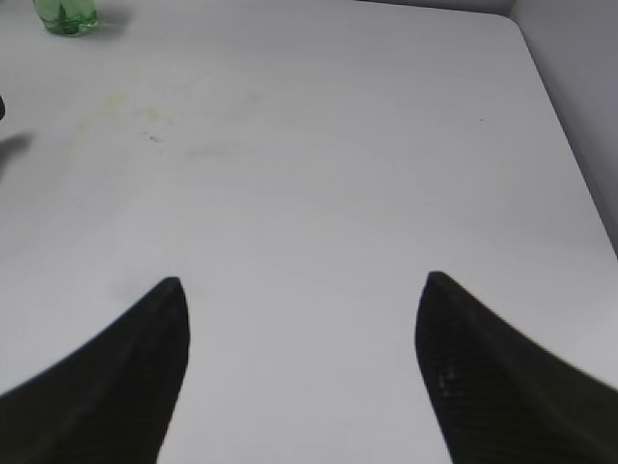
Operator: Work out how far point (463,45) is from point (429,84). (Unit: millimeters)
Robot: 95 millimeters or so.
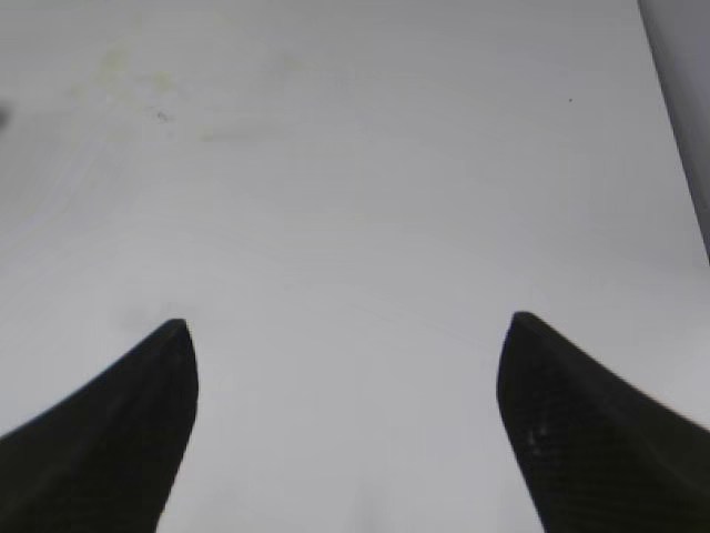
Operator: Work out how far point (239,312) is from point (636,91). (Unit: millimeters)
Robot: 387 millimeters or so.
